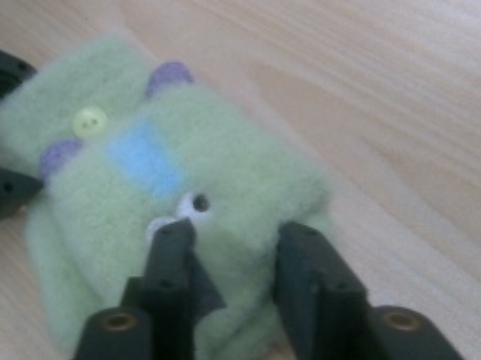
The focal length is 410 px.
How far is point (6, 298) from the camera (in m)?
0.132
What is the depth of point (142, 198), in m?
0.111
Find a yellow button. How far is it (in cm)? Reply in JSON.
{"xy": [89, 122], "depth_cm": 12.8}
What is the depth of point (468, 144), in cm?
12.5
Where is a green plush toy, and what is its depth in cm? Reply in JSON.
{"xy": [148, 156], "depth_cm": 11.7}
